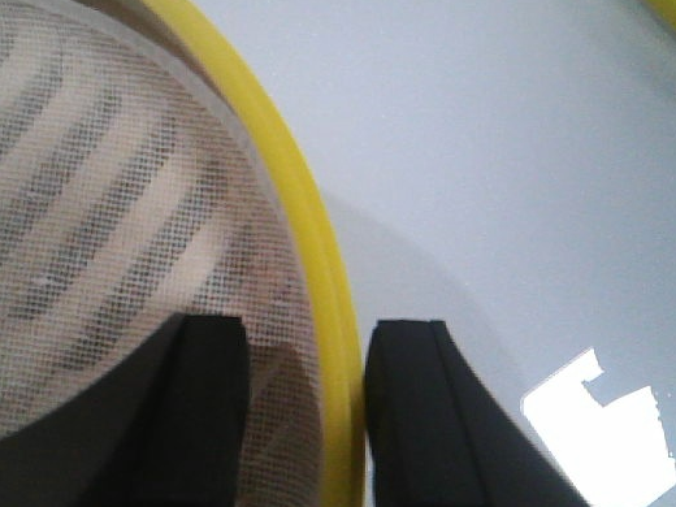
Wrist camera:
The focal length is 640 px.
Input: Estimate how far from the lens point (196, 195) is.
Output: Approx. 142 mm.
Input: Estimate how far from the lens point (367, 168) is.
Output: Approx. 238 mm.
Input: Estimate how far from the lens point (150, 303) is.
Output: Approx. 140 mm.
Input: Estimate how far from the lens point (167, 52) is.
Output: Approx. 140 mm.
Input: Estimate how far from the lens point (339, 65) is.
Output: Approx. 243 mm.
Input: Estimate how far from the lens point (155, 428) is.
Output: Approx. 83 mm.
